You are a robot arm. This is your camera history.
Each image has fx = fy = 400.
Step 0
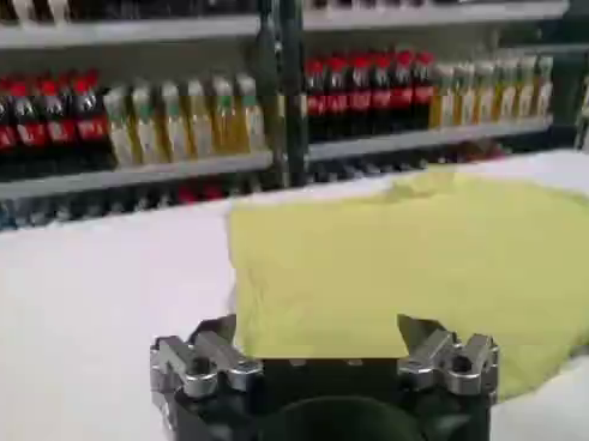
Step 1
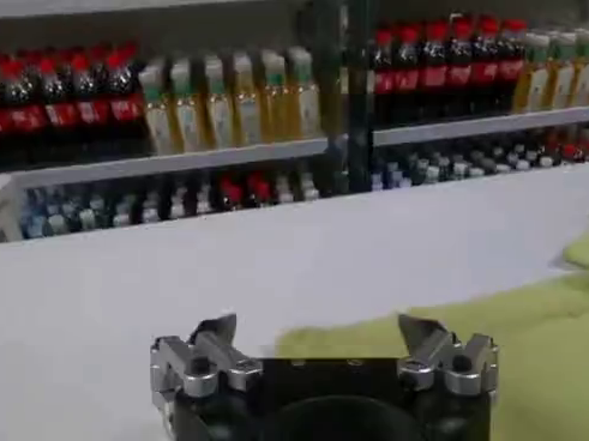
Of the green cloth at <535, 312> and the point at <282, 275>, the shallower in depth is the green cloth at <535, 312>.
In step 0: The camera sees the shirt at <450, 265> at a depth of 44.4 centimeters.
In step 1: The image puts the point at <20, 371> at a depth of 28.6 centimeters.
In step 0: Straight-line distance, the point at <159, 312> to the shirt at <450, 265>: 31.7 centimeters.
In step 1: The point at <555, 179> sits 53.0 centimeters from the camera.
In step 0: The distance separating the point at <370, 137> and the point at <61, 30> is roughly 86.6 centimeters.
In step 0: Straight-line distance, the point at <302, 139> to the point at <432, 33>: 80.1 centimeters.
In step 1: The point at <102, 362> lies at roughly 29.1 centimeters from the camera.
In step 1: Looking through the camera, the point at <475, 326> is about 30.2 centimeters away.
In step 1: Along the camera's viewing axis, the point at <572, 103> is 109.3 centimeters out.
